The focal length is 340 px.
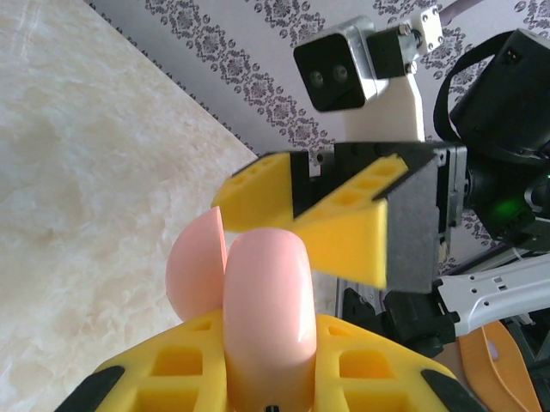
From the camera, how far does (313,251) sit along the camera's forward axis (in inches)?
5.02

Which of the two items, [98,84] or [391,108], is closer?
[391,108]

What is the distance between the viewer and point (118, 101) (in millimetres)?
465

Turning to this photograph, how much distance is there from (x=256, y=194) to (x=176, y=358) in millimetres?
132

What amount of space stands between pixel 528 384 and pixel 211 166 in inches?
31.20

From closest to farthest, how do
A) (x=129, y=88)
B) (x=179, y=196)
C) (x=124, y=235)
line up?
1. (x=124, y=235)
2. (x=179, y=196)
3. (x=129, y=88)

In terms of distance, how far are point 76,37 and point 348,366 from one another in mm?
581

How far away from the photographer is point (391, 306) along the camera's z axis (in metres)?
0.447

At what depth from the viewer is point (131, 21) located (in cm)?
62.3

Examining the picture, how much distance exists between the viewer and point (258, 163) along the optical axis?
8.35 inches

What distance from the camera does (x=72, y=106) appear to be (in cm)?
40.5

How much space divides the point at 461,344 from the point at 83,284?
72.1 cm

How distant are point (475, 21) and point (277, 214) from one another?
520 millimetres

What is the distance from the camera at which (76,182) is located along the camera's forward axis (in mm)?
349

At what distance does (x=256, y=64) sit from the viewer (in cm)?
62.0

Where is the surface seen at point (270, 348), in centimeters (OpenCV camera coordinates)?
(0.0, 2.7, 6.4)

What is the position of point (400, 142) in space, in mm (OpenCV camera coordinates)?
(66, -33, 171)

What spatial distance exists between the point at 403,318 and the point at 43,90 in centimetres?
51.5

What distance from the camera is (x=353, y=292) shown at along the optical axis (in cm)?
57.5

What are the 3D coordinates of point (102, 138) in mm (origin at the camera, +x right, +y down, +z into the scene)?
(-202, -85, 408)

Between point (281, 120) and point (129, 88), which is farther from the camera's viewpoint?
point (281, 120)

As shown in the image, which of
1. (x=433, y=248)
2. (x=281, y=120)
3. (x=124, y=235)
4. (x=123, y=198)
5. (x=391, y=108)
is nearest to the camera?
(x=433, y=248)

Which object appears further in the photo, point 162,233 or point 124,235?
point 162,233
